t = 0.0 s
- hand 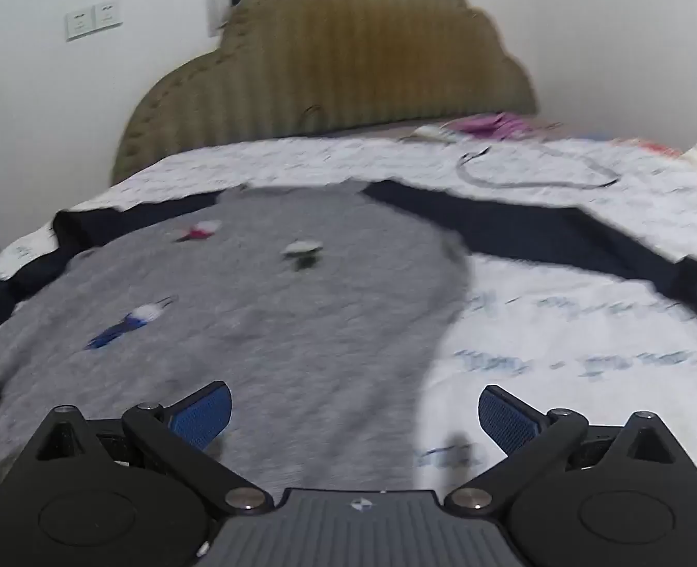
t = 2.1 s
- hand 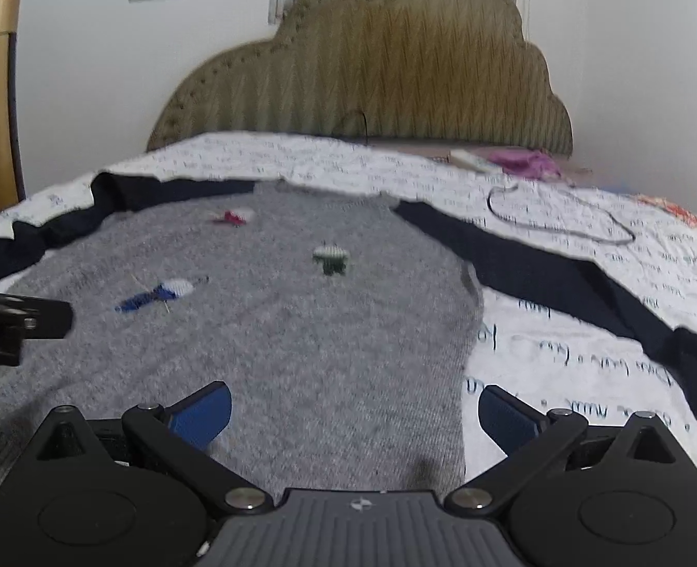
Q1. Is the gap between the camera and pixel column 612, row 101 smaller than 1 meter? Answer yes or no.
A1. no

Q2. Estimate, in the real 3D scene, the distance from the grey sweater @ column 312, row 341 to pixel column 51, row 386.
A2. about 0.179 meters

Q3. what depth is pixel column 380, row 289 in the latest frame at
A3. about 0.323 meters

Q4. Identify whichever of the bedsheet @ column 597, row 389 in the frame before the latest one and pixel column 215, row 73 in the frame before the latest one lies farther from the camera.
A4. pixel column 215, row 73 in the frame before the latest one

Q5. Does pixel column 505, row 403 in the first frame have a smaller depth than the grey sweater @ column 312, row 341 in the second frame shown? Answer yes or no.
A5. yes

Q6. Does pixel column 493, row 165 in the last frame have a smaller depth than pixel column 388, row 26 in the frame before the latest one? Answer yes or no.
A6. yes

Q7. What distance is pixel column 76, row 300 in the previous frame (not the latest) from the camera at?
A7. about 0.289 meters

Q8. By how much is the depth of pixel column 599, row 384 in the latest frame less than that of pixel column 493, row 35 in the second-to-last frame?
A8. 1.285 meters

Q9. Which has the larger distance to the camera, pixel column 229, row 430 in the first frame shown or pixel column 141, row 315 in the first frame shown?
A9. pixel column 141, row 315 in the first frame shown

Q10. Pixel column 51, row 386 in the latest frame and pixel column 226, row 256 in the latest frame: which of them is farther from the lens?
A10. pixel column 226, row 256 in the latest frame

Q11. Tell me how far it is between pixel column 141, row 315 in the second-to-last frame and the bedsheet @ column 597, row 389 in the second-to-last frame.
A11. about 0.309 meters

